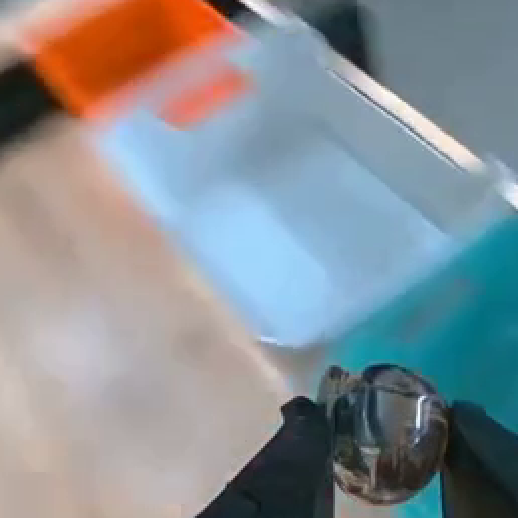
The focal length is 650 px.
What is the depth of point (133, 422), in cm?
34.3
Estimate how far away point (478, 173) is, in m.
0.310
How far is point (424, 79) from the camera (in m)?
1.714
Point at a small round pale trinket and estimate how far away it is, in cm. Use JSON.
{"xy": [384, 434], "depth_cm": 9.7}
